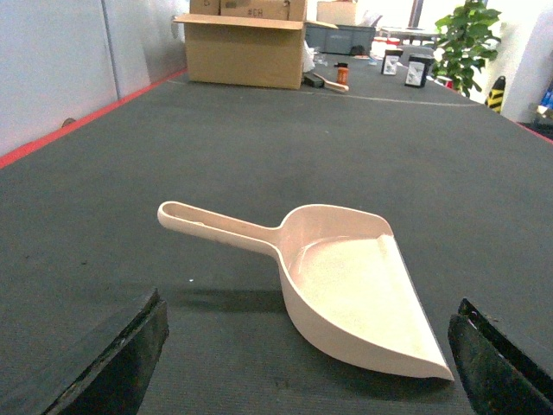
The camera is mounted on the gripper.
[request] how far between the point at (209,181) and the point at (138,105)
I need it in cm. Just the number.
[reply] 71
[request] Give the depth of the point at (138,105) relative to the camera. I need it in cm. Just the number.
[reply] 118
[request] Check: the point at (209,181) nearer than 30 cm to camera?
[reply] No.
